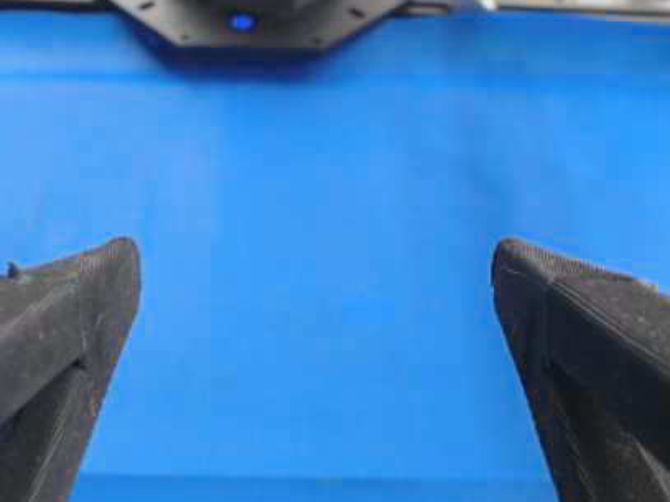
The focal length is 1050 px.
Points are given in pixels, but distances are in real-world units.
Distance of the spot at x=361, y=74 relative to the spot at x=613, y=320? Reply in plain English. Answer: About 515 mm apart.
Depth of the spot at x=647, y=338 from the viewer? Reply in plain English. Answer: 112 mm, roughly.
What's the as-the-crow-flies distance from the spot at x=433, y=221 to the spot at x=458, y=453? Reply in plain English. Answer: That's roughly 138 mm.
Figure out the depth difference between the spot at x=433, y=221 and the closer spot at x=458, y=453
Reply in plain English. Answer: By about 91 mm.
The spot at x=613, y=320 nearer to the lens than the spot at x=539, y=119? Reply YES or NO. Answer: YES
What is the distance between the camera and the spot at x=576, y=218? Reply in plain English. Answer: Estimated at 560 mm.
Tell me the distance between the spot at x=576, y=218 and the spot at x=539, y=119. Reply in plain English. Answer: roughly 79 mm
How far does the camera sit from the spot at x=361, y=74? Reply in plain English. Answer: Estimated at 622 mm.
